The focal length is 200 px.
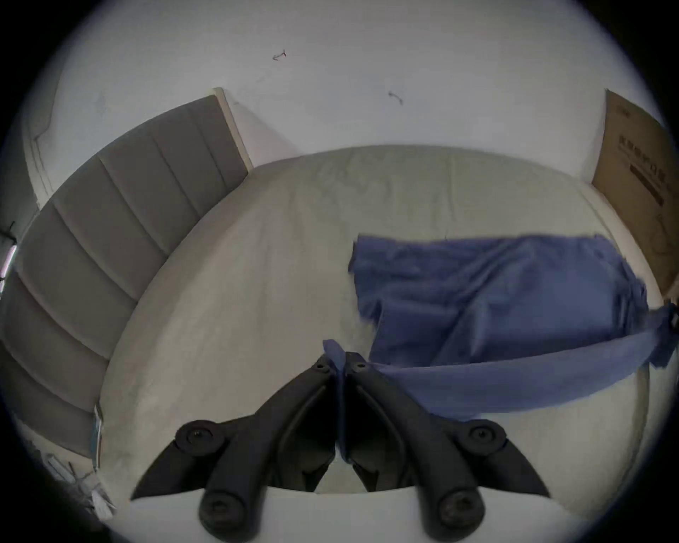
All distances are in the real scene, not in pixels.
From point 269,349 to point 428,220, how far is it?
0.280 meters

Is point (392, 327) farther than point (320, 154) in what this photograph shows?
No

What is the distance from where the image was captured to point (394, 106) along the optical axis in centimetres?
46.9

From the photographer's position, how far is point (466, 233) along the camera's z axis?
0.826 ft

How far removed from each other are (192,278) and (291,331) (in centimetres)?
25.0

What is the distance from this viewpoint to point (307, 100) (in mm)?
497

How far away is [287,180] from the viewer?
1.624 ft

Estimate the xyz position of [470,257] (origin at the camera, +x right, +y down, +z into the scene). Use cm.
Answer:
(16.4, -1.9, 21.8)

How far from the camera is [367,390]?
2.88 inches

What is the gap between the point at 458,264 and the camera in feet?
0.708

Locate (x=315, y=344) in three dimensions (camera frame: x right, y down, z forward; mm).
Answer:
(-25, 73, 195)

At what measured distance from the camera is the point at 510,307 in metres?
0.158

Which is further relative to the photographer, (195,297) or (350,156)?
(350,156)

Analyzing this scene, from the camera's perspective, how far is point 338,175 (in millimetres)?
447

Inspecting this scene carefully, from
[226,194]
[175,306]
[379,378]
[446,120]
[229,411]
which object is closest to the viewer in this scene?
[379,378]

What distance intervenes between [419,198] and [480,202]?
11.9 cm

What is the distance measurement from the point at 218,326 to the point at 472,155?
28.81 inches

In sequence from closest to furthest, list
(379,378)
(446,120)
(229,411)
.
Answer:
(379,378) < (229,411) < (446,120)

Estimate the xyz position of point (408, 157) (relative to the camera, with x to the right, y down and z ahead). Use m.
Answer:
(0.184, -0.308, 0.463)

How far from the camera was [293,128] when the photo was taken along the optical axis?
1.921 ft

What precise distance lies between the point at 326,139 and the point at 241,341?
2.229 ft

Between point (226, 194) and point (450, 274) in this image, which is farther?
point (226, 194)

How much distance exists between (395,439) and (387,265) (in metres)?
0.200
